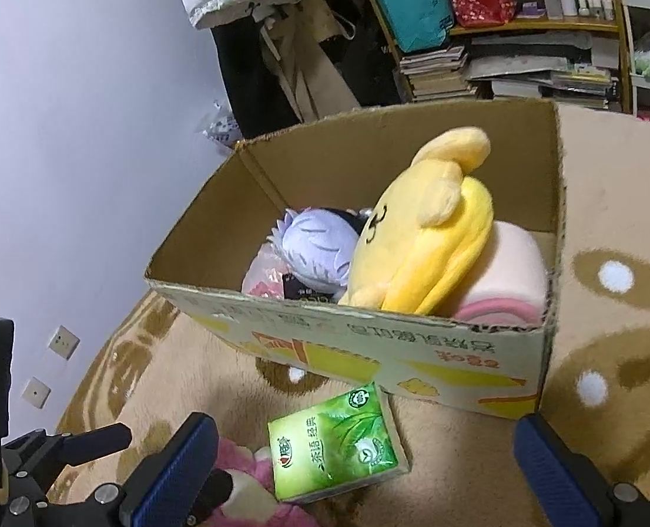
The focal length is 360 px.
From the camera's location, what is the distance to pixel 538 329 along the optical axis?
8.9cm

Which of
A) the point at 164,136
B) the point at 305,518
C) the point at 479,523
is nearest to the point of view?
the point at 479,523

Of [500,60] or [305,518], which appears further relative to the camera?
[500,60]

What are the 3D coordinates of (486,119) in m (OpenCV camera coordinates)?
(0.089, -0.086, 0.182)

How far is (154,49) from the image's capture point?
3.239 feet

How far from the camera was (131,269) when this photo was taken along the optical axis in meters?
1.117

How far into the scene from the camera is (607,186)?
0.239m

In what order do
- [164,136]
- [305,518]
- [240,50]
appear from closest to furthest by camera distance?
[305,518] < [240,50] < [164,136]

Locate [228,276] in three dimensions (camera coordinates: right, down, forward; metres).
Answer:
(-0.079, 0.009, 0.292)

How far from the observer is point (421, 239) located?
131 millimetres

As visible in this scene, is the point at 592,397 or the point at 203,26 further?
the point at 203,26

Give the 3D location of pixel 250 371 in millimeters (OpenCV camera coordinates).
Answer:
(-61, 85, 276)

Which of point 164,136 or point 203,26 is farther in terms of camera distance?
point 164,136

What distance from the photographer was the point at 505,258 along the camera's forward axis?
0.149 meters

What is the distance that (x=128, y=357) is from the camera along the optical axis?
387 mm

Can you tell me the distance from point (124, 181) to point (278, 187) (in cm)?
97.7

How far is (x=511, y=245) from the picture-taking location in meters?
0.155

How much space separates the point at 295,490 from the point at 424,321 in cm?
12.8

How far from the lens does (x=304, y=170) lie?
0.292m

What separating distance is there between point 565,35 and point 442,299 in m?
1.047

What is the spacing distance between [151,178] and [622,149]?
1232 mm

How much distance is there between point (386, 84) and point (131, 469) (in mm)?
1199

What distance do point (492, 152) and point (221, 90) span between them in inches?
49.00
